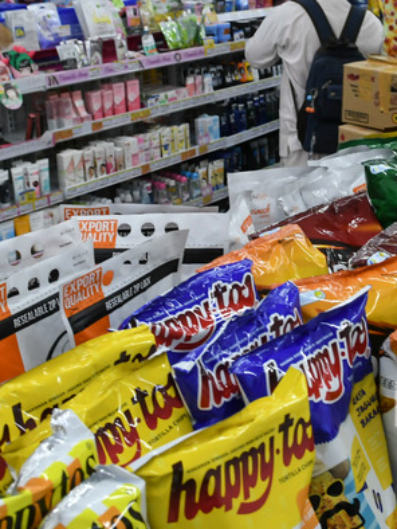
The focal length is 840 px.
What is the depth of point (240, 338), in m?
0.95
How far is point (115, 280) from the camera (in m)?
1.21
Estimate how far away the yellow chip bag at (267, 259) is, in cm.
131.5
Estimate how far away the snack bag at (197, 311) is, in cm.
111.2
